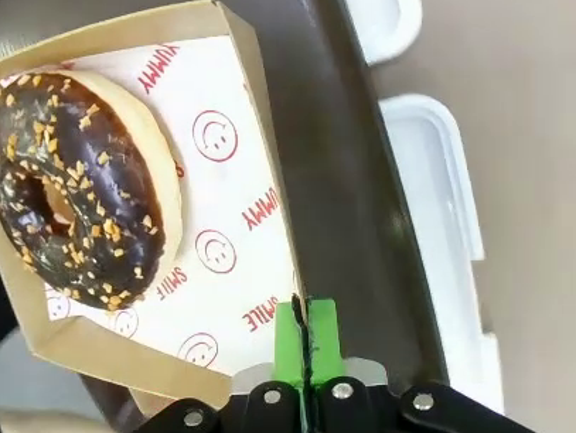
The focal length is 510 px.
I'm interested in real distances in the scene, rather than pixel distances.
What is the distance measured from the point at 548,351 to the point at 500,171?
0.801 feet

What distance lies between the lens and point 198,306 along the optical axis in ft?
0.611

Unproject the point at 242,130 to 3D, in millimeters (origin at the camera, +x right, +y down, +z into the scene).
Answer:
(-14, -26, 154)

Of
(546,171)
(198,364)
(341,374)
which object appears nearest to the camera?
(341,374)

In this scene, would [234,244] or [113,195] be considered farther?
[234,244]

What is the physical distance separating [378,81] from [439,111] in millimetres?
67

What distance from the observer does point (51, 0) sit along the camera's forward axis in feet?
0.943

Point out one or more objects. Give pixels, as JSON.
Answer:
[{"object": "tray", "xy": [334, 96]}]

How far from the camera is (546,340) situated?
55.6cm

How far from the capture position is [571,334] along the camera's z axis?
548mm

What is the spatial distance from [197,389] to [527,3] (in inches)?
17.69

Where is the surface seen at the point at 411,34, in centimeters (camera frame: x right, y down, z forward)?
(11.4, -16.4, 43.8)

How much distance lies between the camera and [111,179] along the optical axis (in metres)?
0.146

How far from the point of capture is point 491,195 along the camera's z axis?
1.662 feet

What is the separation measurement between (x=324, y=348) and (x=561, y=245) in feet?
1.587

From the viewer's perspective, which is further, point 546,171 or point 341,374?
point 546,171

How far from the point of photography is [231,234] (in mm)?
168

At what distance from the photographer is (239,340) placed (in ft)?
0.608
